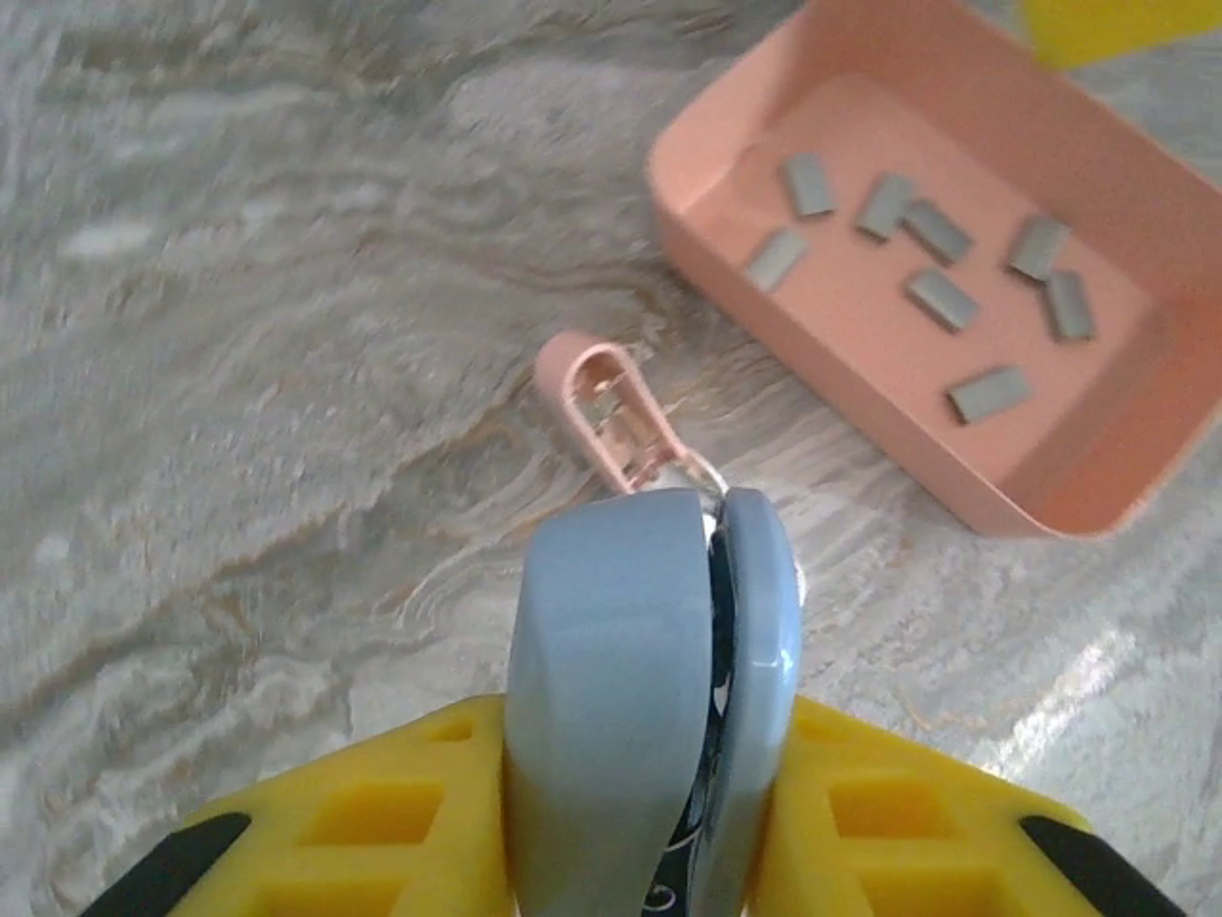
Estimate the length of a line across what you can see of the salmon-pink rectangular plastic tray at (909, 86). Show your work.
True span ≈ 13.5 cm
Opposite edges: (829, 402), (1094, 101)
Span in the image = sqrt((1094 - 829)^2 + (402 - 101)^2) = 401 px
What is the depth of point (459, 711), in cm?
8.5
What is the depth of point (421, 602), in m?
0.242
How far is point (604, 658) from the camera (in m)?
0.065
